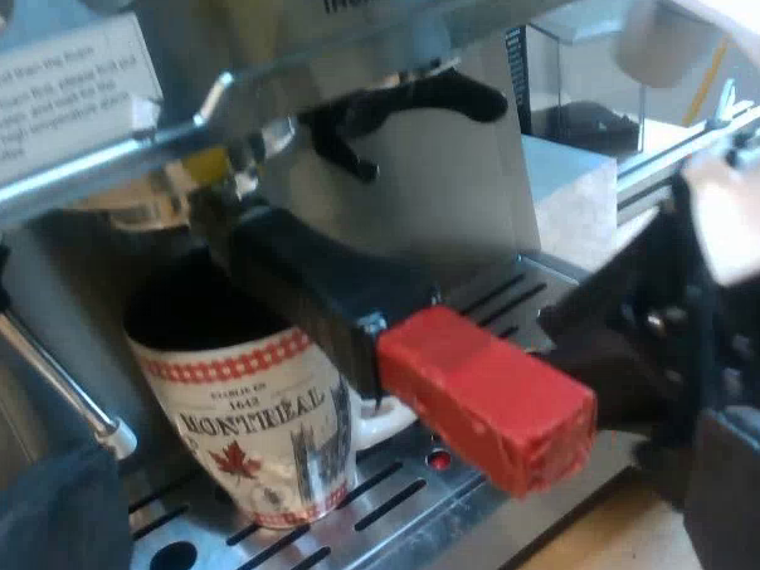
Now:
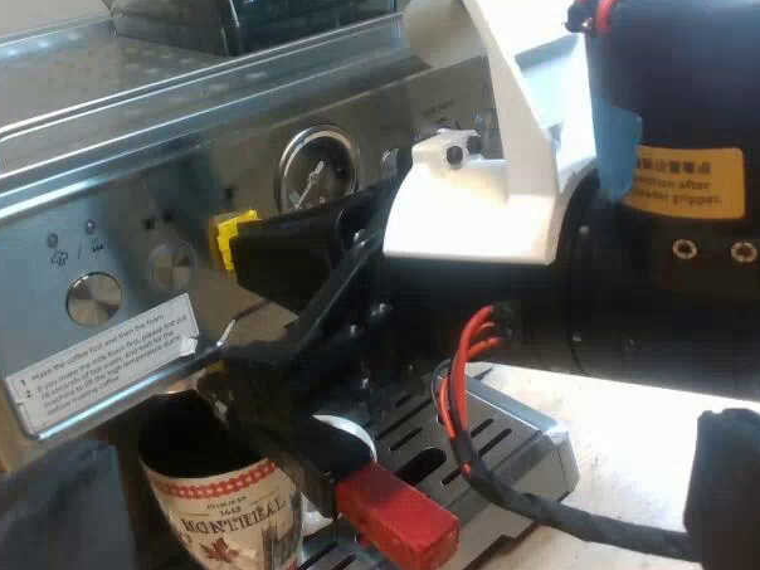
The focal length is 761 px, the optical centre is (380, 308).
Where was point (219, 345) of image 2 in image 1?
[198, 123]
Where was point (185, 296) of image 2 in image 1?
[132, 20]
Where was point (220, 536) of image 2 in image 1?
[233, 440]
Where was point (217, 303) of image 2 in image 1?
[189, 44]
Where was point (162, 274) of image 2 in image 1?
out of view
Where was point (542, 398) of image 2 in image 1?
hidden
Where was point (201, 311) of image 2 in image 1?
[164, 53]
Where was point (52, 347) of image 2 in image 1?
out of view
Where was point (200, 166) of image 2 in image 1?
out of view
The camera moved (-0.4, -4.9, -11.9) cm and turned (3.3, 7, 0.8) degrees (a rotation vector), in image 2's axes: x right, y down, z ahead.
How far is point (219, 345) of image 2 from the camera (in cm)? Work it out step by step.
In image 1: (198, 123)
Lens distortion: small
Without the rotation = (198, 123) rotated by (-3.3, -7, -0.8) degrees = (97, 166)
Disparity in y = 166 - 345 = -179 px
Pixels from centre = 166 - 308 = -142 px
Depth = (focal length * move down - pixels from centre * move ahead) / disparity = (761 * (-4.9) - (-142) * (-11.9)) / (-179) = (-3728.9 - 1689.8) / (-179) = -5418.7 / (-179) = 30.3 cm
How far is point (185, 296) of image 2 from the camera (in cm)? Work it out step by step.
In image 1: (132, 20)
Lens distortion: small
Without the rotation = (132, 20) rotated by (-3.3, -7, -0.8) degrees = (27, 61)
Disparity in y = 61 - 296 = -235 px
Pixels from centre = 61 - 308 = -247 px
Depth = (focal length * move down - pixels from centre * move ahead) / disparity = (761 * (-4.9) - (-247) * (-11.9)) / (-235) = (-3728.9 - 2939.3) / (-235) = -6668.2 / (-235) = 28.4 cm
